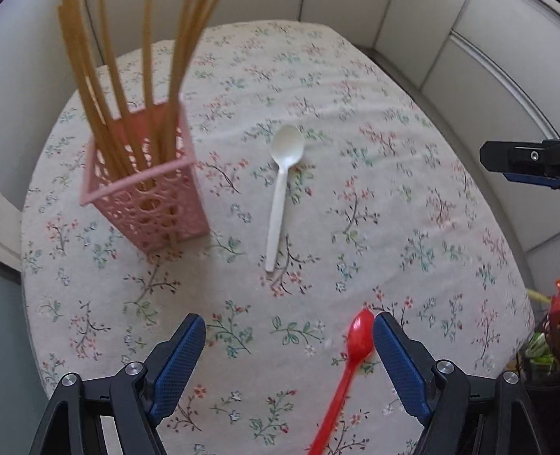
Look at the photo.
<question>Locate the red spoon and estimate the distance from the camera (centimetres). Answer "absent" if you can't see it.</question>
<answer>column 346, row 375, 18.0 cm</answer>
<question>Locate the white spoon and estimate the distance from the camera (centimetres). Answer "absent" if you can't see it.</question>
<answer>column 283, row 194, 23.4 cm</answer>
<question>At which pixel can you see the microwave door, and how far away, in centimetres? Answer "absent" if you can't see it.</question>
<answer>absent</answer>
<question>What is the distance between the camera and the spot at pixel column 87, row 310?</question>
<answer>17.8 cm</answer>
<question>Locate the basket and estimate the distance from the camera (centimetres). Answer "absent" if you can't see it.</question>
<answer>column 147, row 190, 14.0 cm</answer>
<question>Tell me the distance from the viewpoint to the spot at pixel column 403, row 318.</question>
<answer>20.4 cm</answer>
